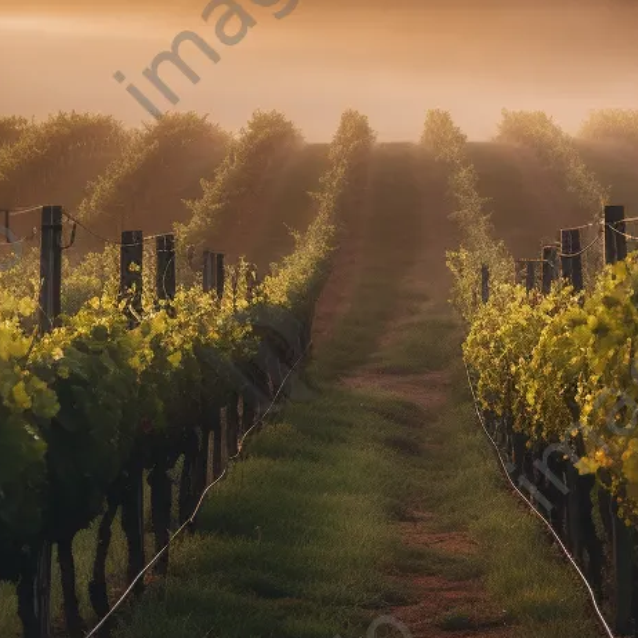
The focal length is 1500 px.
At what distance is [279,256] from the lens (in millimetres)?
50575

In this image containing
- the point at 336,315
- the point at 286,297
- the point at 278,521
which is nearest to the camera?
the point at 278,521

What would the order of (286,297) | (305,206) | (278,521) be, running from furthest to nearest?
(305,206)
(286,297)
(278,521)

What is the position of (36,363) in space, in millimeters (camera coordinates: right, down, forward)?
(-1805, 285, 9797)

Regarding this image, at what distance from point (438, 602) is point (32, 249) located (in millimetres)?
40777

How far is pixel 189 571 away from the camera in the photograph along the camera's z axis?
12890 millimetres

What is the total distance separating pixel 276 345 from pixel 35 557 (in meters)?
16.1

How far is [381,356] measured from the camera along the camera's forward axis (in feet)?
112

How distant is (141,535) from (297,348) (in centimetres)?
1639

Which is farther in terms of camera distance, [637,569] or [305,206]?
[305,206]

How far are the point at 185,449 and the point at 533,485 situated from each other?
3.51 m

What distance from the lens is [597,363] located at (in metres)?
8.82

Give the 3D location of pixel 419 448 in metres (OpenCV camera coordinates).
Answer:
(1.48, 1.90, 22.24)

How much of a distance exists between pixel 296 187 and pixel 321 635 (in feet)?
167

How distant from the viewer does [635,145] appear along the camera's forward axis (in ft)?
230

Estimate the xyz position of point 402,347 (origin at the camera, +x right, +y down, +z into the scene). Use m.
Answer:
(1.94, 0.65, 34.84)

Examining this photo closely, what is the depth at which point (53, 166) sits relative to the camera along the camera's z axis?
204ft

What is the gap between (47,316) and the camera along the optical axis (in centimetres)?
1213

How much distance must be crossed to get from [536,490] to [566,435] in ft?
8.82

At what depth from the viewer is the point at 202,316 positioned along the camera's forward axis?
18.6 meters

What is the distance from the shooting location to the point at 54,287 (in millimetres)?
12629

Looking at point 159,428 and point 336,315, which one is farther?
point 336,315
